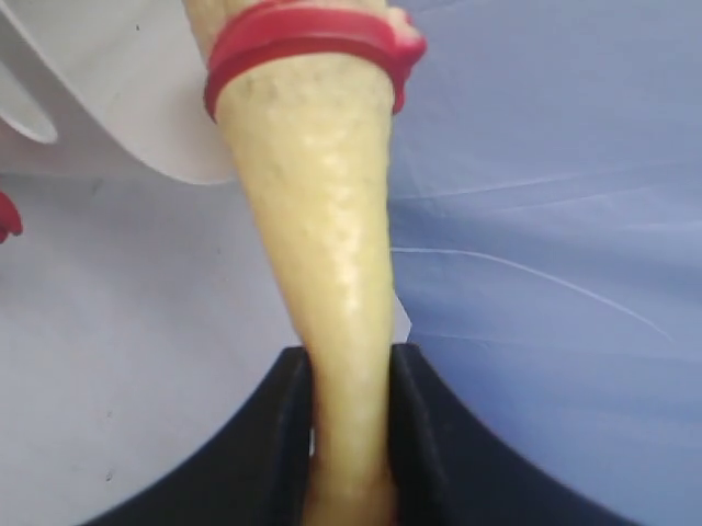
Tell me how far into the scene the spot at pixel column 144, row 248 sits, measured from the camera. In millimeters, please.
approximately 352 millimeters
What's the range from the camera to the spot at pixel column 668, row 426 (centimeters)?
approximately 81.1 centimeters
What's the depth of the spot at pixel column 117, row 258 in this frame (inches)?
approximately 13.2 inches
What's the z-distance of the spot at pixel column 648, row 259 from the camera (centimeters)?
approximately 62.9 centimeters
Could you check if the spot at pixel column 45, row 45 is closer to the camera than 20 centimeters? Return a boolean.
false
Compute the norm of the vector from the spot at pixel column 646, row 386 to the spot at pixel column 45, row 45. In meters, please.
approximately 0.820 meters
